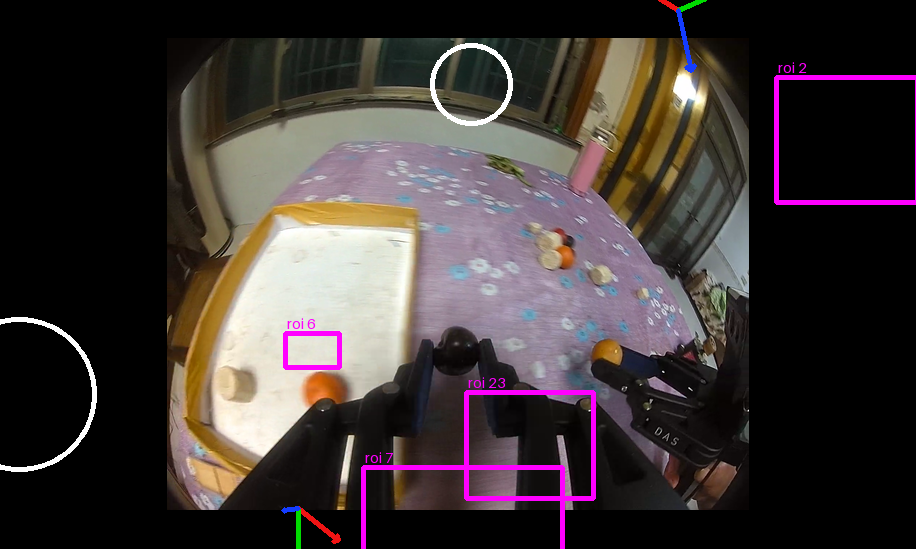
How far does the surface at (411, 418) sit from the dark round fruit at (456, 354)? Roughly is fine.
0.05 meters.
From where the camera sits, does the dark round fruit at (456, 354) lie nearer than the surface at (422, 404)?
Nope.
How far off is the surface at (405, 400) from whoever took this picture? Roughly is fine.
0.07 meters.
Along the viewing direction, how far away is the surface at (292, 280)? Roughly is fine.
0.21 meters.
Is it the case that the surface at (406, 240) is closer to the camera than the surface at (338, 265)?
Nope.
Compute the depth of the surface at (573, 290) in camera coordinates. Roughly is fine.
0.29 meters.
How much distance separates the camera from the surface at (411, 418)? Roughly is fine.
0.07 meters.
